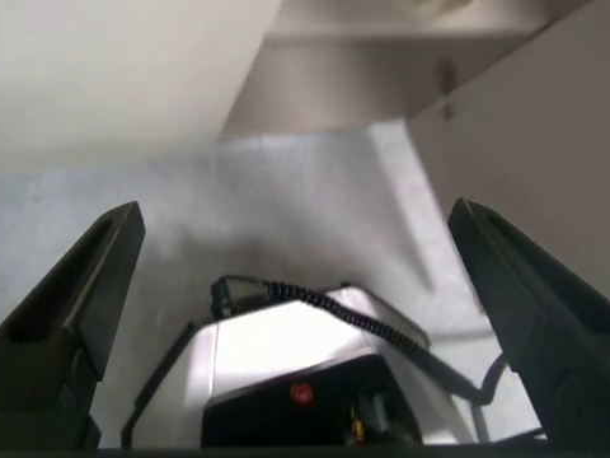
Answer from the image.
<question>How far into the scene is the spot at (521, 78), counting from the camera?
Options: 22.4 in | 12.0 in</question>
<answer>22.4 in</answer>
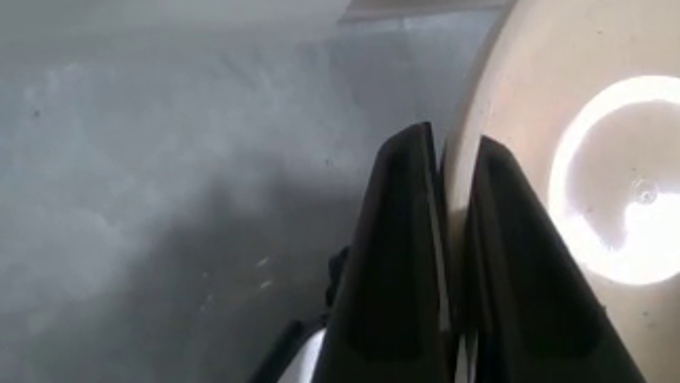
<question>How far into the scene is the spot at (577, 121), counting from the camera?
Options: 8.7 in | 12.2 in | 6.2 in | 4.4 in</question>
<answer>6.2 in</answer>
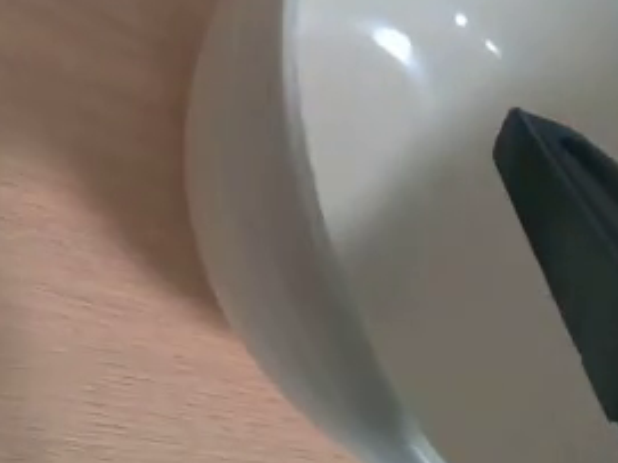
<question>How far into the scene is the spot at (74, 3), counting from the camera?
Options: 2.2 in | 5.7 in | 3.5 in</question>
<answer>5.7 in</answer>
